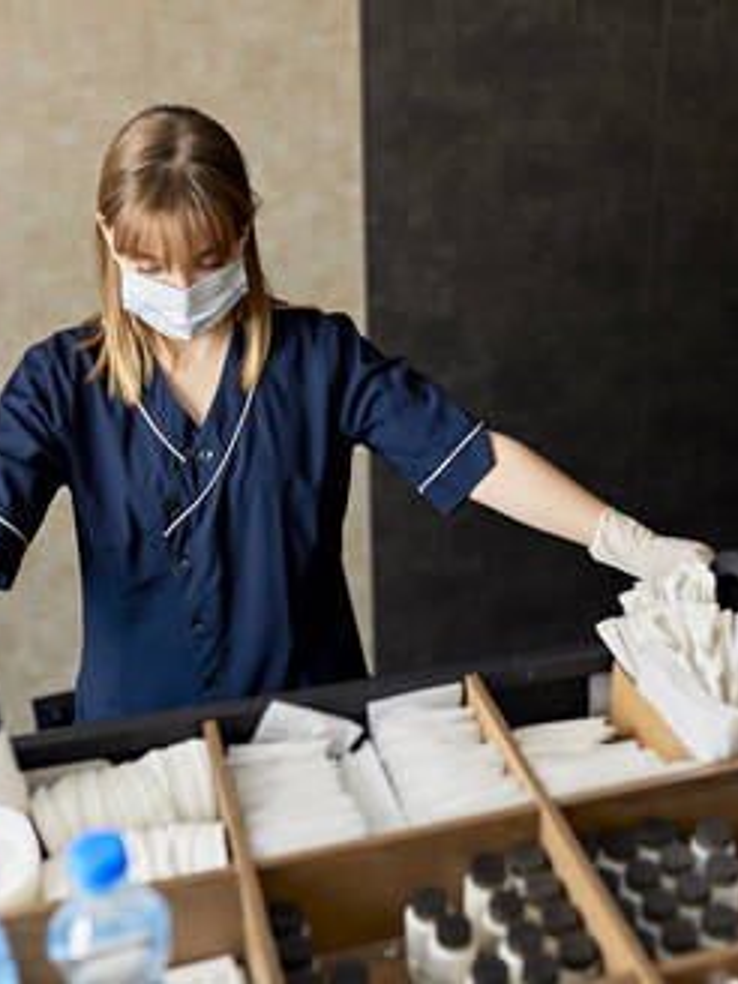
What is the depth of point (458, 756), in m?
1.21
